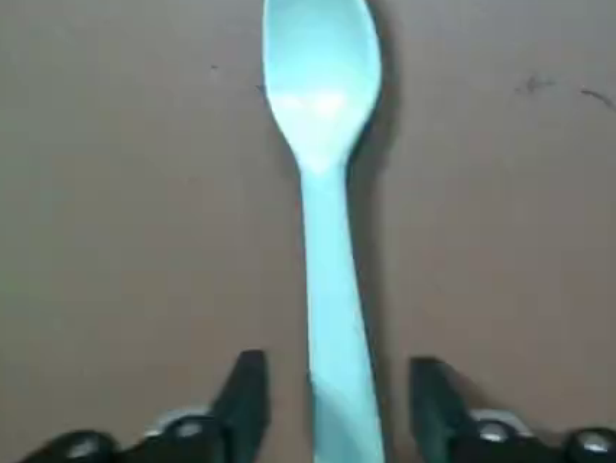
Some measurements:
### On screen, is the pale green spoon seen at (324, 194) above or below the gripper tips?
above

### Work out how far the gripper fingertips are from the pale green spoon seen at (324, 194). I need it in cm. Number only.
5.3

